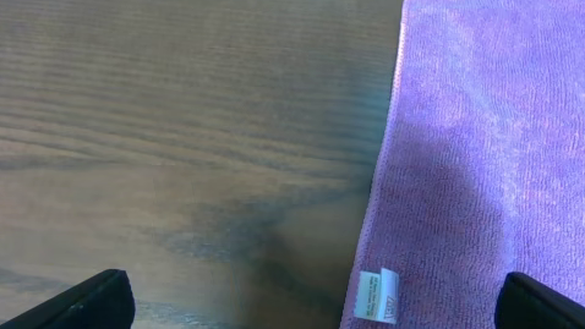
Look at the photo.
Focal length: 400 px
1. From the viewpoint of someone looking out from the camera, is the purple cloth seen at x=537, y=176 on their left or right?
right
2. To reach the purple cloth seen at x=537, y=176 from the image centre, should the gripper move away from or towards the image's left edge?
away from
